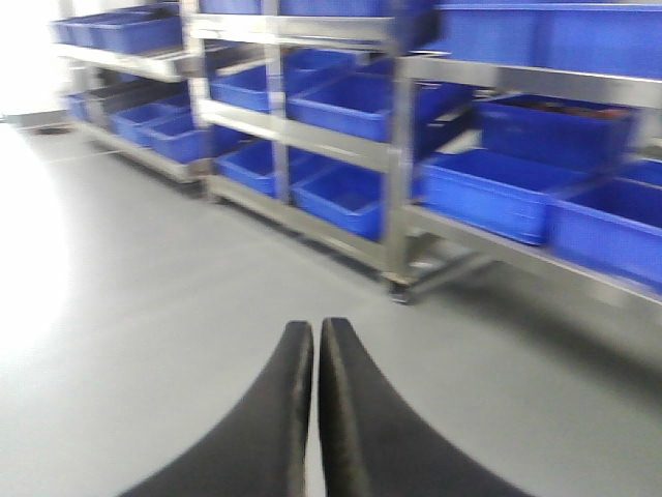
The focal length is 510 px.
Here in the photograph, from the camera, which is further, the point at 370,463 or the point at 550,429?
the point at 550,429

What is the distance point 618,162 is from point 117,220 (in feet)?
6.603

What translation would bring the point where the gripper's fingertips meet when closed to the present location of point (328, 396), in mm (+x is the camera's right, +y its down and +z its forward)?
(1, -1, -32)

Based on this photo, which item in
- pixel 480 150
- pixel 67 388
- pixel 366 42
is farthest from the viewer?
pixel 480 150

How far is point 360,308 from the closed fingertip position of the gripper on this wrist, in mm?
1542

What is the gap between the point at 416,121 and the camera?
167.3cm

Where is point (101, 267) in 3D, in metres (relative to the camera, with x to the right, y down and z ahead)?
(-0.828, 0.161, 1.944)

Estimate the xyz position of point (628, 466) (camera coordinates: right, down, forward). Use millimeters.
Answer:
(740, 583, 1245)

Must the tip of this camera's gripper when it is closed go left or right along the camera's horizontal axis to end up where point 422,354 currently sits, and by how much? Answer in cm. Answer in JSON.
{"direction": "right", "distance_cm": 28.2}

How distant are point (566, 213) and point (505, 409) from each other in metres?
0.556

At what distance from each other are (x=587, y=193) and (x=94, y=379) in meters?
1.494

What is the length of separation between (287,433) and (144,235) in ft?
7.367

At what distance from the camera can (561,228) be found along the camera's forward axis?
1402mm

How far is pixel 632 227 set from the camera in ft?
4.103

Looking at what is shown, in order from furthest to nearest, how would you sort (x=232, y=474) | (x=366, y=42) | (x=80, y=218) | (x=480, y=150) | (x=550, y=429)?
1. (x=80, y=218)
2. (x=480, y=150)
3. (x=366, y=42)
4. (x=550, y=429)
5. (x=232, y=474)

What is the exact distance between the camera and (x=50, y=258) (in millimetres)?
2004

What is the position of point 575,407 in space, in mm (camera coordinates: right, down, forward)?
(700, 503, 1427)

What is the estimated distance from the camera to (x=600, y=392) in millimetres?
1481

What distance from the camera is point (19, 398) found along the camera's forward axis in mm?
1420

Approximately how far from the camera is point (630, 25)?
1149 mm

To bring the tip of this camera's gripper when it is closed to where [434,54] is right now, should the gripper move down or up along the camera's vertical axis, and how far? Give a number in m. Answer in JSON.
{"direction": "up", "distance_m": 0.540}

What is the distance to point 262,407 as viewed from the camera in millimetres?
80

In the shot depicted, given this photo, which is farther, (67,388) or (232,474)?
(67,388)

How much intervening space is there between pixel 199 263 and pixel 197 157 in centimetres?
100.3

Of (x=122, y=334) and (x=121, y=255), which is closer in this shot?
(x=122, y=334)

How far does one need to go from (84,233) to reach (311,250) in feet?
3.309

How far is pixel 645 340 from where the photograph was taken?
5.607 feet
